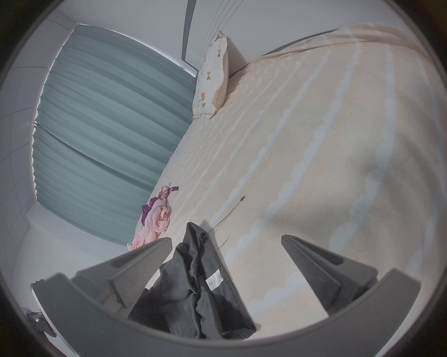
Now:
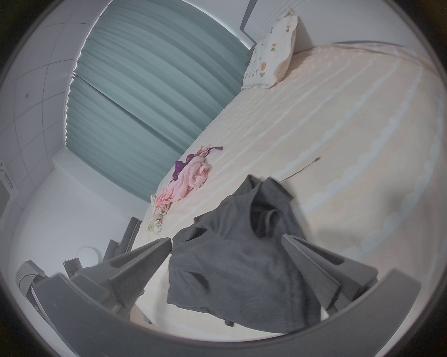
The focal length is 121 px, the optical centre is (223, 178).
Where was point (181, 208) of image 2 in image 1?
hidden
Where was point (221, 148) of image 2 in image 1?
[177, 187]
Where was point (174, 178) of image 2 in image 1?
[143, 225]
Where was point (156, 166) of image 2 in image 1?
[130, 209]
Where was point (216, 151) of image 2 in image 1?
[174, 191]
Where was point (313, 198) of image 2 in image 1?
[241, 240]
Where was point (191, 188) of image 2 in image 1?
[158, 233]
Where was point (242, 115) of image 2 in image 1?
[192, 149]
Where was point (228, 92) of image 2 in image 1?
[184, 123]
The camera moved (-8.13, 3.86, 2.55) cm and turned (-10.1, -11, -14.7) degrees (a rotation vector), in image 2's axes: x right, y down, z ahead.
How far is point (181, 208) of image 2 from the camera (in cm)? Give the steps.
Match in image 1: hidden, so can't triangulate
Depth ≈ 46.1 cm
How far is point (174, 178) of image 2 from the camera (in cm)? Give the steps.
Match in image 1: (143, 225)
Lens distortion: too large to triangulate
Depth ≈ 59.9 cm
